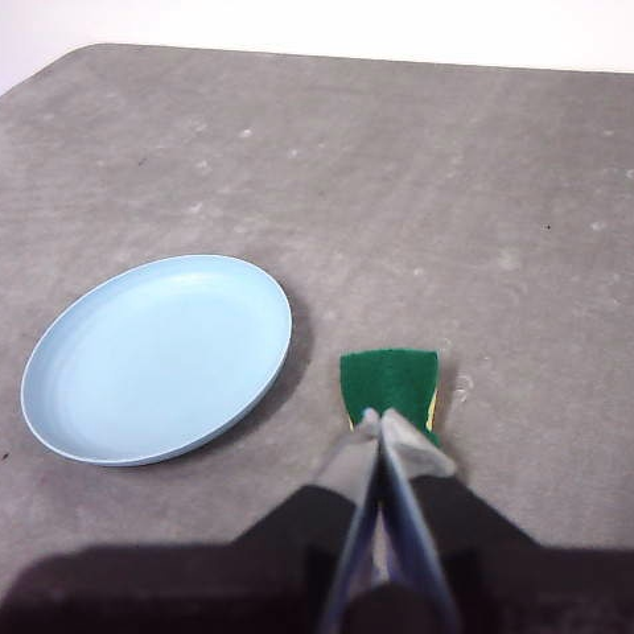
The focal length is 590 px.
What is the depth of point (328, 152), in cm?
64.8
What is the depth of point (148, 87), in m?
0.817
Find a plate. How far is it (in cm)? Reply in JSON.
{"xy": [157, 357], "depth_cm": 46.9}
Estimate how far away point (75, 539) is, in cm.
37.8
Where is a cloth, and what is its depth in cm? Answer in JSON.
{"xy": [390, 382], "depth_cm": 38.6}
